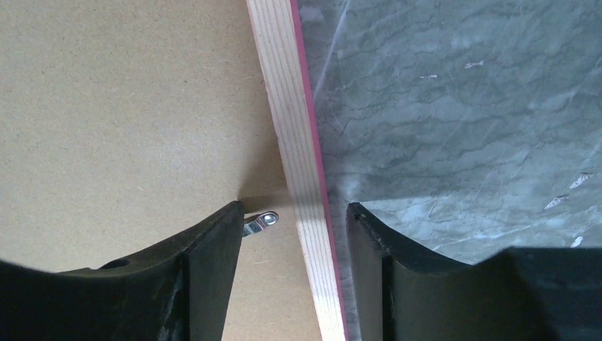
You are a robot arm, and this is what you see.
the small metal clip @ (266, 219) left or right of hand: Left.
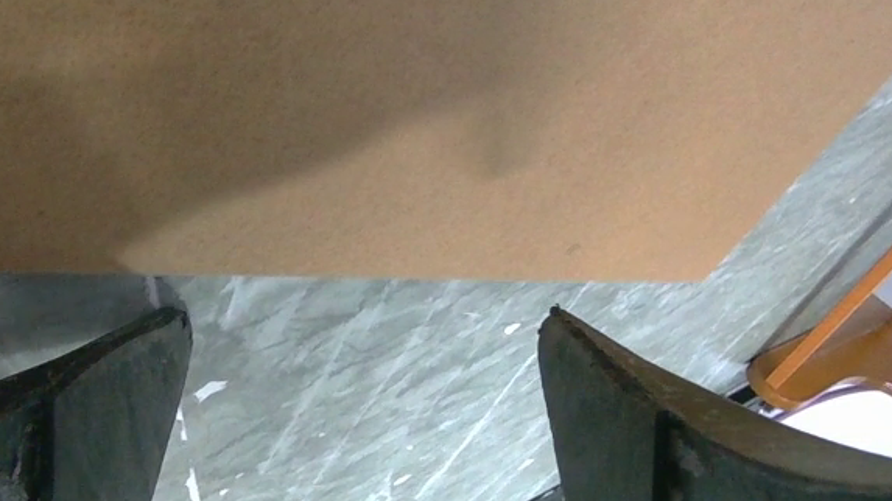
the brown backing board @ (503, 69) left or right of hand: Right.
